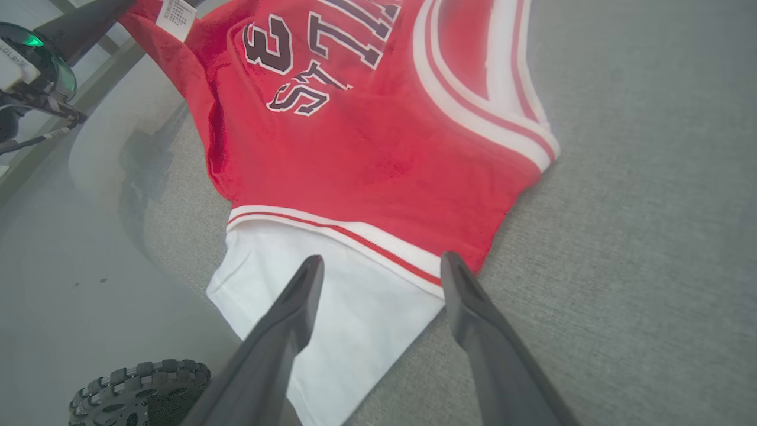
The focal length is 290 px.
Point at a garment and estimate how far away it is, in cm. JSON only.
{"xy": [379, 141], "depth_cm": 16.6}
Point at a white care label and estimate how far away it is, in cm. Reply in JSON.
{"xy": [174, 21], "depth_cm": 24.6}
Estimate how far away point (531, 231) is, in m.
0.125
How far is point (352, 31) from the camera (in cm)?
20.1
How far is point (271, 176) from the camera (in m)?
0.192
